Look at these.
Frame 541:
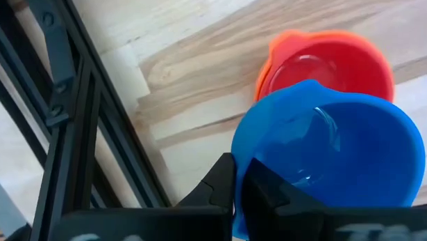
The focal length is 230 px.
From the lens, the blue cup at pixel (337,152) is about 12.1 centimetres away.
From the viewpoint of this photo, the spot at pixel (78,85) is 15.9 centimetres away.
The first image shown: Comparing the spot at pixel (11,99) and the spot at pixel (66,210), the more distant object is the spot at pixel (11,99).
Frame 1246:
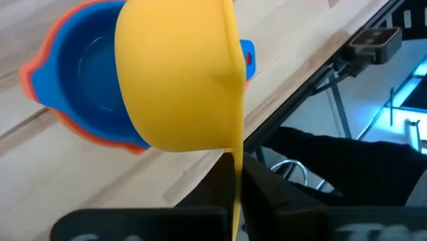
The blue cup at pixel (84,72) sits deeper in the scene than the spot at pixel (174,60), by 5.1 centimetres.
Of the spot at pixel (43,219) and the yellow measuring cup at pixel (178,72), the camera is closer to the yellow measuring cup at pixel (178,72).
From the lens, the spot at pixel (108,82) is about 13.2 centimetres away.
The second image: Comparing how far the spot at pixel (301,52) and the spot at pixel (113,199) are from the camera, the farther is the spot at pixel (301,52).
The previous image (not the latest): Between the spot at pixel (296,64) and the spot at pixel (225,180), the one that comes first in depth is the spot at pixel (225,180).
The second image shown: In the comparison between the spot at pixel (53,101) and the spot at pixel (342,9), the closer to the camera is the spot at pixel (53,101).
